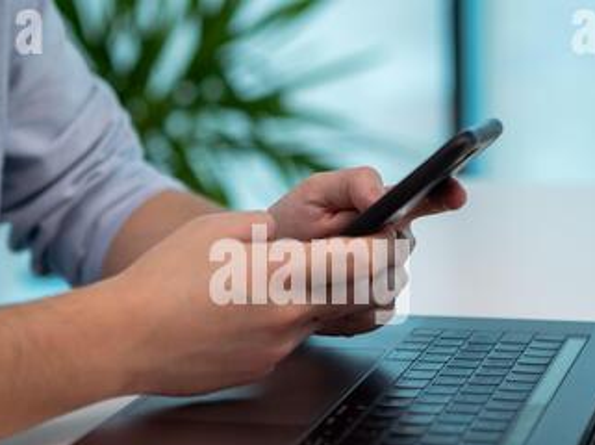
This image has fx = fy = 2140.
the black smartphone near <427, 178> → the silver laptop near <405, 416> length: 0.135 m.
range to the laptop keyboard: 1.181 m.
